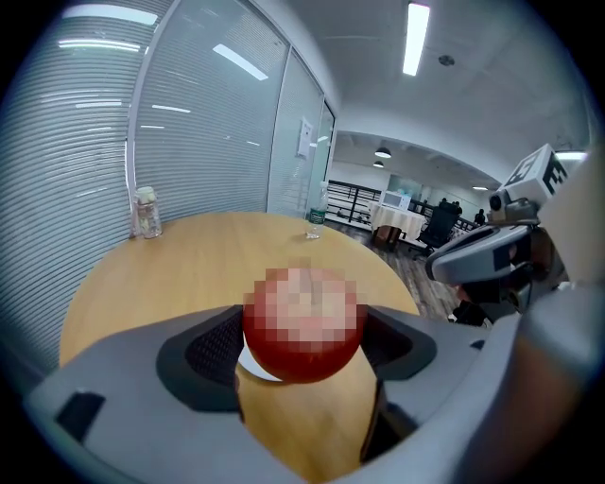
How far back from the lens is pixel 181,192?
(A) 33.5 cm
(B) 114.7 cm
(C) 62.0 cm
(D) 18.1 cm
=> C
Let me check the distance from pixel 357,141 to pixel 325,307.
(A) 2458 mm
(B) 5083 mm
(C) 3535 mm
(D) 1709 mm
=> B
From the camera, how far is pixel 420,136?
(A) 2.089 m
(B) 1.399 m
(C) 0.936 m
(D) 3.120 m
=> A
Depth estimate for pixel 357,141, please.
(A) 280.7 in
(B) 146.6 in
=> B
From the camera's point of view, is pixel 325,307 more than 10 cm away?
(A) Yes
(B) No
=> B
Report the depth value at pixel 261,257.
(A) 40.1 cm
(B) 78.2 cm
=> A
